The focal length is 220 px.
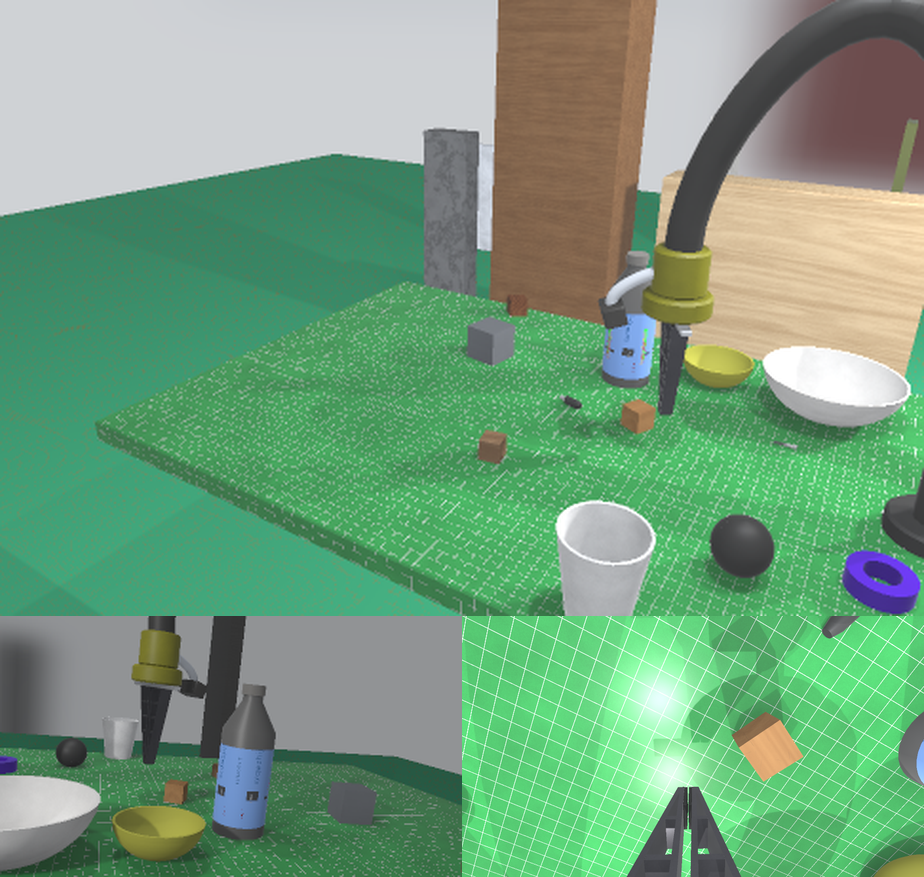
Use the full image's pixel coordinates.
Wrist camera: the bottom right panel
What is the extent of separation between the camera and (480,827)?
0.645ft

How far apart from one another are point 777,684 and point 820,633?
0.131 feet

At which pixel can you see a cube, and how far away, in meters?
[767,745], 0.140 meters

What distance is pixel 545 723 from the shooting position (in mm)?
167

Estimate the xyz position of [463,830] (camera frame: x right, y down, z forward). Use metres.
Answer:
(-0.202, 0.074, 0.198)

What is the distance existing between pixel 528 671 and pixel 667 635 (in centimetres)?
9.9

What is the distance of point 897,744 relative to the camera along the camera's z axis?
169 millimetres

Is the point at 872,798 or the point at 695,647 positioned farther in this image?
the point at 872,798

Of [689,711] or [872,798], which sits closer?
[689,711]

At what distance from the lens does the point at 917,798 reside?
18.3cm

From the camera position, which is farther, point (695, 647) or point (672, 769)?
point (672, 769)

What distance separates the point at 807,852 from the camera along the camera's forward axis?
0.201 metres

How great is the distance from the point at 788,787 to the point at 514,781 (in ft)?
0.728

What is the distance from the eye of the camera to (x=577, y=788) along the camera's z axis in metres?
0.183

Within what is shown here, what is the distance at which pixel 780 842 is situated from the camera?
0.651 ft

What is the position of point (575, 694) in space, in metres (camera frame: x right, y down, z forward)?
(-0.083, -0.037, 0.160)

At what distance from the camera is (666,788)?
0.600ft

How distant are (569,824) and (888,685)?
0.269 meters
